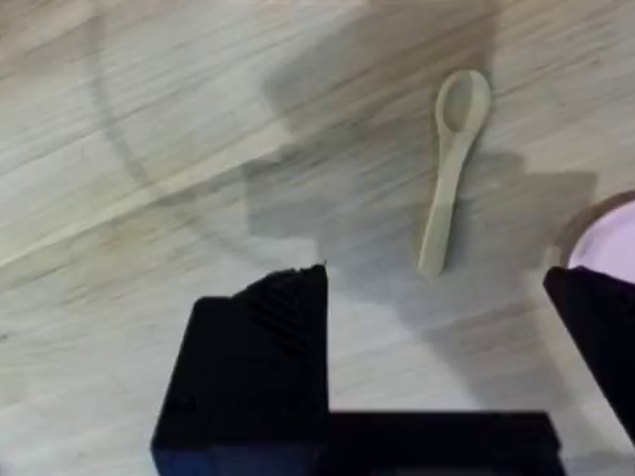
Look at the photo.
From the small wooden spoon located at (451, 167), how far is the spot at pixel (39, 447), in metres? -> 0.353 metres
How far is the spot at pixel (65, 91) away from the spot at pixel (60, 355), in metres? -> About 0.173 metres, straight-line.
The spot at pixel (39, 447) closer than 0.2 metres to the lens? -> Nope.
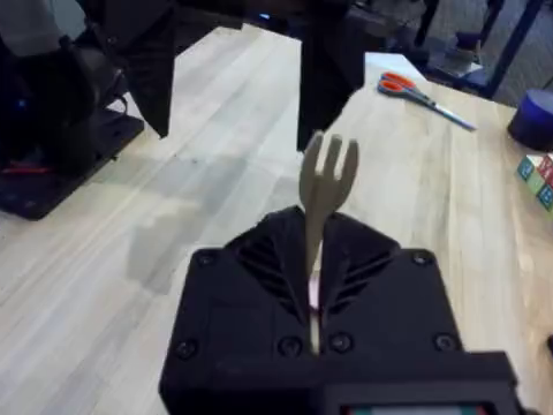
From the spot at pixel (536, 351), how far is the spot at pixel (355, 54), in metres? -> 0.351 metres
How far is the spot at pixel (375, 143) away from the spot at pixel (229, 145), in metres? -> About 0.228 metres, straight-line.
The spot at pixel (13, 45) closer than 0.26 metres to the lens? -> Nope.
